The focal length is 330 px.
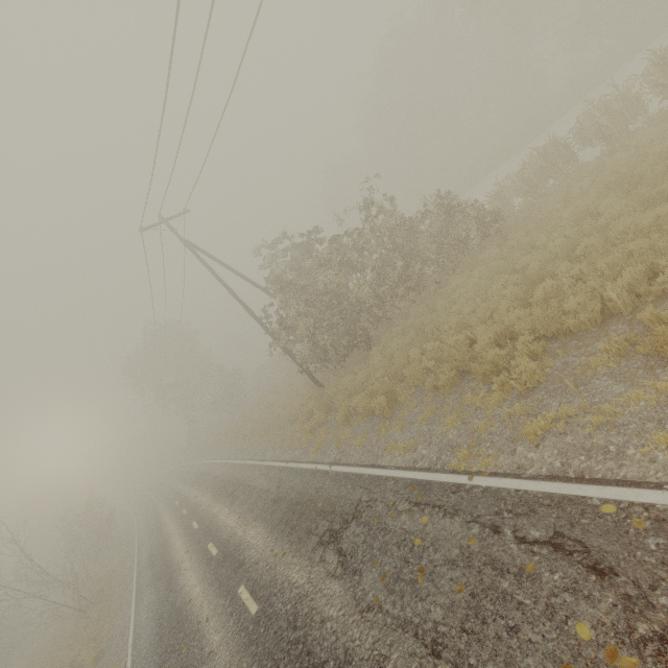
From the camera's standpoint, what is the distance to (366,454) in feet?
30.3

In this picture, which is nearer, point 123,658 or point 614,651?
point 614,651

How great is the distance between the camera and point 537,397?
20.1 ft

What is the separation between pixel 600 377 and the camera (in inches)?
214

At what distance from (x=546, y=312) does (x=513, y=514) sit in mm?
4448

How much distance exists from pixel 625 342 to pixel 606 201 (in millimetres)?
6068

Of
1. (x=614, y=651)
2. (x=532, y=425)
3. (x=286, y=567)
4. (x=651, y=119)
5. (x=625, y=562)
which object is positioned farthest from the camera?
(x=651, y=119)

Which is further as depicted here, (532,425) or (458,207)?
(458,207)

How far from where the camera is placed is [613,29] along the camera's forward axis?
899 inches

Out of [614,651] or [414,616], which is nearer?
[614,651]

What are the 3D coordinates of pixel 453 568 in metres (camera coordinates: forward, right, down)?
(4.62, 1.65, 3.24)

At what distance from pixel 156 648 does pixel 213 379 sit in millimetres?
32083

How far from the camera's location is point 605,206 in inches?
353

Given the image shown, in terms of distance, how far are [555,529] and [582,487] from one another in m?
0.64

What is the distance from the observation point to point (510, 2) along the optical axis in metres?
22.1

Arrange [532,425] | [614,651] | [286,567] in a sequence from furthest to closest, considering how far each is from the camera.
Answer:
[286,567] > [532,425] > [614,651]

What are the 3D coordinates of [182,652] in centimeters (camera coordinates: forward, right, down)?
(833, -379, 795)

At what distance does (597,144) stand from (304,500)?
61.5 feet

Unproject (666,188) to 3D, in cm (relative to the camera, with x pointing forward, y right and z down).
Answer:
(735, 731, -320)

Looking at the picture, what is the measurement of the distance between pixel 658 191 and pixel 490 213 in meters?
6.98
